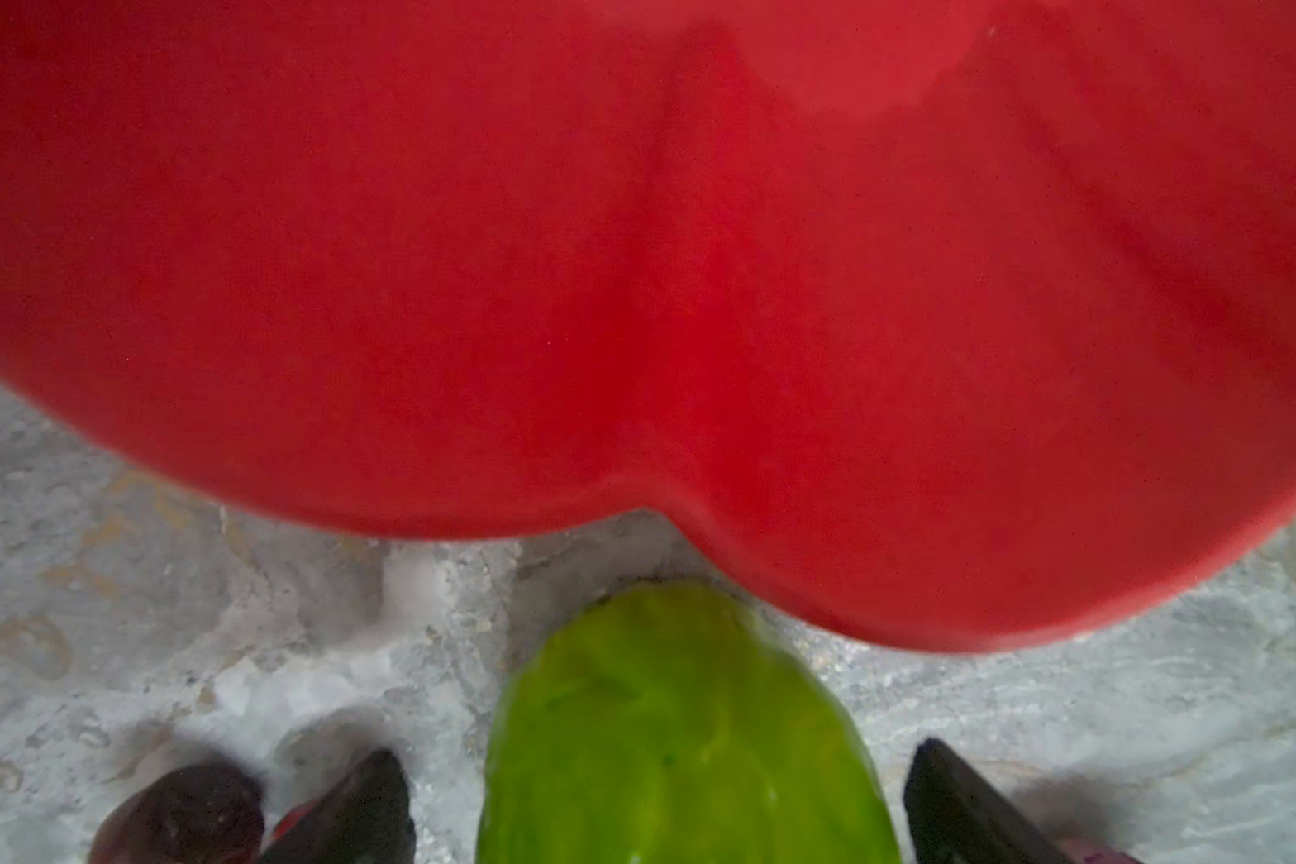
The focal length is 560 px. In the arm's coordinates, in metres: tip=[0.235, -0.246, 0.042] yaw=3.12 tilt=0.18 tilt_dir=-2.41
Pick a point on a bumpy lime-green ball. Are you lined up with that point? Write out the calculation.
Bumpy lime-green ball: pixel (683, 763)
Where the gripper would land: (629, 650)
Error right in the image ≈ 0.003 m
Error up in the image ≈ 0.019 m (measured parallel to the ground, though from here the point appears below the landing spot)
Image right, in the arm's axes = (cos(yaw), sin(yaw)) = (cos(3.12), sin(3.12)) = (-1.000, 0.022)
Image up, in the arm's axes = (-sin(yaw), cos(yaw)) = (-0.022, -1.000)
Move = error right × image right + error up × image up = 0.003 × (-1.000, 0.022) + 0.019 × (-0.022, -1.000) = (-0.003, -0.019) m
Target = tip + move = (0.235, -0.246) + (-0.003, -0.019) = (0.232, -0.265) m
Length of the move = √((-0.003)² + (-0.019)²) = 0.019 m
Lined up (within 0.02 m)? 0.019 < 0.02, so yes
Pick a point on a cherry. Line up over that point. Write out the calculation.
Cherry: pixel (177, 832)
Where the gripper would land: (629, 650)
Error right in the image ≈ -0.090 m
Error up in the image ≈ -0.019 m
Image right, in the arm's axes = (cos(yaw), sin(yaw)) = (cos(3.12), sin(3.12)) = (-1.000, 0.022)
Image up, in the arm's axes = (-sin(yaw), cos(yaw)) = (-0.022, -1.000)
Move = error right × image right + error up × image up = -0.090 × (-1.000, 0.022) + (-0.019) × (-0.022, -1.000) = (0.090, 0.017) m
Target = tip + move = (0.235, -0.246) + (0.090, 0.017) = (0.325, -0.229) m
Length of the move = √(0.090² + 0.017²) = 0.092 m
Lined up before moving (within 0.02 m)? 0.092 ≥ 0.02, so no
